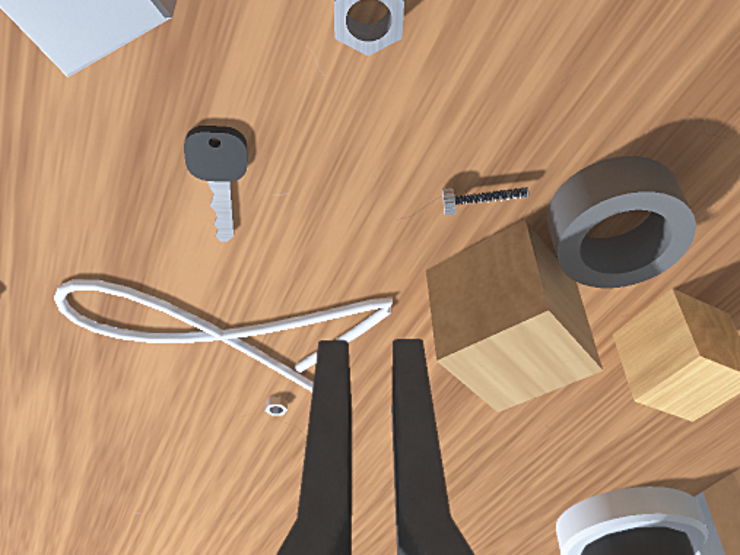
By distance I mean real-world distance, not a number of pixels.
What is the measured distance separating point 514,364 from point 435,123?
0.302ft

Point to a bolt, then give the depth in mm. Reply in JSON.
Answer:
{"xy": [479, 197], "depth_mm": 264}

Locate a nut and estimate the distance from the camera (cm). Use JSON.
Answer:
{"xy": [374, 31], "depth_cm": 21.6}

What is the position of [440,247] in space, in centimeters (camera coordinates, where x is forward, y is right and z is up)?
(28.9, 2.7, 1.2)

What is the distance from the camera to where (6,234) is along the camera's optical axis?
0.276m

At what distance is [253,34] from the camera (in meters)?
0.220

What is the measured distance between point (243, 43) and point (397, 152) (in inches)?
2.51

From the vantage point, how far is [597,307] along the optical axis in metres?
0.320

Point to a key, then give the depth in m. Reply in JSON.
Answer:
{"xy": [218, 168], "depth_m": 0.252}

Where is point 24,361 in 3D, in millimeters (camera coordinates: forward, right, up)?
(334, -157, -38)

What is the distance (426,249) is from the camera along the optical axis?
0.951 feet

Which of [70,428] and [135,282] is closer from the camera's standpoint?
[135,282]

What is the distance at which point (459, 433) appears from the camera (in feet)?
1.289

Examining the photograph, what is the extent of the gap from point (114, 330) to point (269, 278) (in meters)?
0.074

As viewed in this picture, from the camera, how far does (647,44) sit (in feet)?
0.747

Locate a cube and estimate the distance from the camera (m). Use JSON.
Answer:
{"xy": [510, 319], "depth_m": 0.258}

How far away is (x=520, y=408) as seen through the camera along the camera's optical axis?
1.237ft

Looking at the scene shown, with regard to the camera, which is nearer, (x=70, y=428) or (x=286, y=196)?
(x=286, y=196)

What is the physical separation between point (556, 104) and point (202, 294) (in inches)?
6.19

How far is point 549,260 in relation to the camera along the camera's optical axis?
0.283 metres
